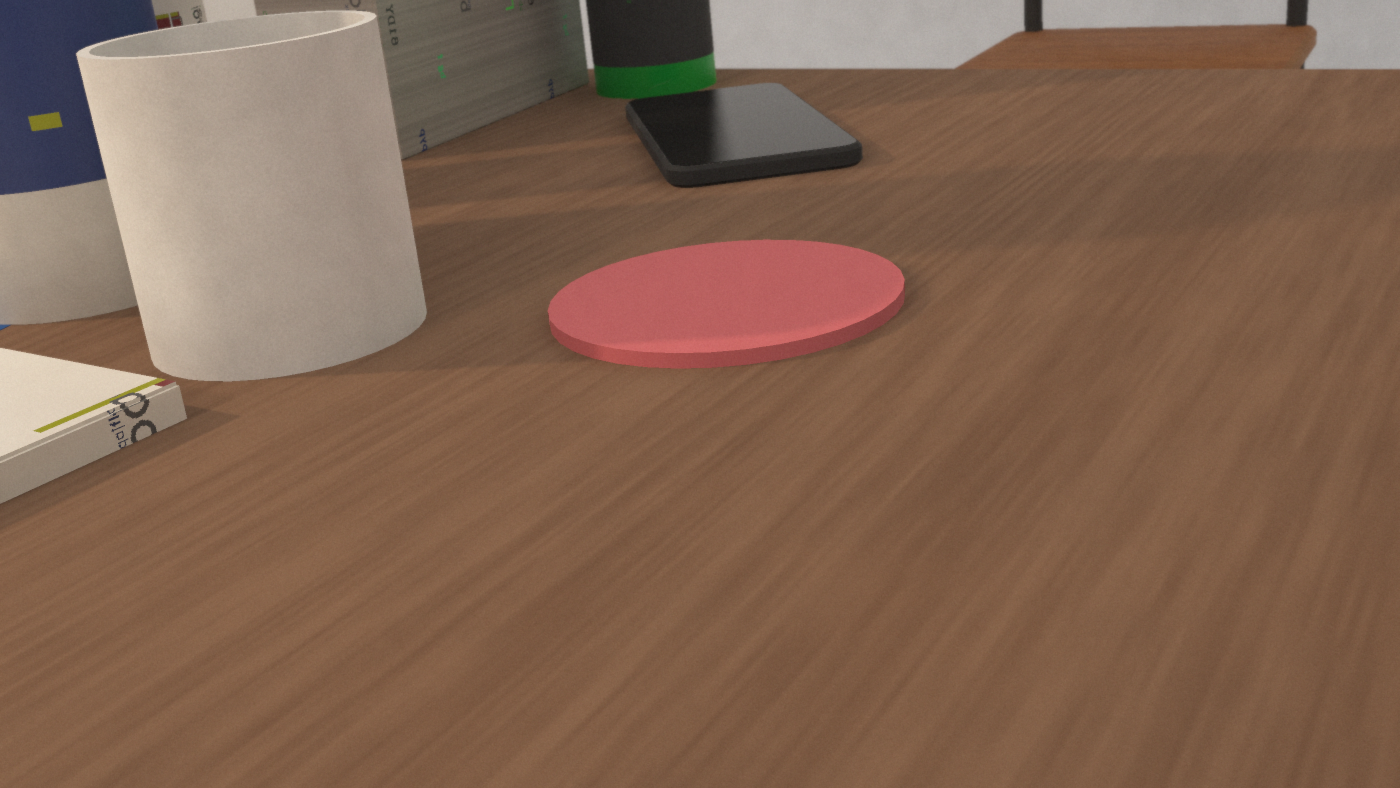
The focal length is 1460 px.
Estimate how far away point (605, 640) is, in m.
0.24
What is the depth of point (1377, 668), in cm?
21.3
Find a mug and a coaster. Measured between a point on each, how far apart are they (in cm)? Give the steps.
Mug: at (258, 192), depth ~ 36.1 cm
Coaster: at (726, 303), depth ~ 38.7 cm
Offset in the image plane ~ 11.9 cm
Depth offset = 38.7 - 36.1 = 2.6 cm
Distance = sqrt(offset in the image plane**2 + depth offset**2) = sqrt(11.9**2 + 2.6**2) = 12.2 cm
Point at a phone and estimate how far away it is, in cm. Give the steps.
Location: (738, 135)
Edges: (644, 145), (833, 122)
Size in pixels = sqrt((833 - 644)**2 + (145 - 122)**2) = 190 px
True size ~ 7.5 cm
Depth = focal length * true size / size in pixels = 1460 * 7.5 / 190 = 57.6 cm
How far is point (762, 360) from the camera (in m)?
0.35
